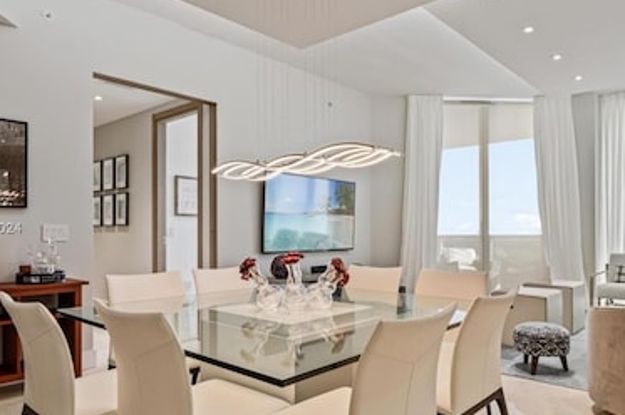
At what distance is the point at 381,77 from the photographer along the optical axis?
238 inches

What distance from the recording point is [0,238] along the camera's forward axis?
3592mm

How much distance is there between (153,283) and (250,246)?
2079 millimetres

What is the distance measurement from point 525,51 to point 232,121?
116 inches

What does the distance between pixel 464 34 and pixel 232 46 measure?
2331mm

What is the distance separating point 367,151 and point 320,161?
1.09ft

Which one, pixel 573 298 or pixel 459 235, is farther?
pixel 459 235

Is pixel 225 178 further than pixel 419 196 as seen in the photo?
No

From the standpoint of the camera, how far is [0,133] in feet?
11.8

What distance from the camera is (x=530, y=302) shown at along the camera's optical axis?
437cm

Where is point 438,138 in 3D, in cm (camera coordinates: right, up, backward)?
(175, 95, -661)

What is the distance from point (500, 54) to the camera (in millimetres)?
4646

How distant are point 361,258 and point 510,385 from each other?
353cm

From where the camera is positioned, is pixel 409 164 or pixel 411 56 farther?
pixel 409 164

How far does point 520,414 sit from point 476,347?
1391mm

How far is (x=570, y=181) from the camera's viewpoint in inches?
240

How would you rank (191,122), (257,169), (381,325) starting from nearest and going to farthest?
(381,325)
(257,169)
(191,122)

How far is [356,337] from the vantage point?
2.02m

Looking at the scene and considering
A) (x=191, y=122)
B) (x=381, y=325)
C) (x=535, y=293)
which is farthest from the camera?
(x=191, y=122)

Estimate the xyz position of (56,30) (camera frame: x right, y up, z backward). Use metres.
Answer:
(-1.93, 1.33, -3.87)

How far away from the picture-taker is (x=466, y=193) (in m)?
6.84

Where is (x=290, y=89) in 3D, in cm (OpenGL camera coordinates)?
(-24, 136, -572)

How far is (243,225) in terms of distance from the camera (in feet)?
16.9
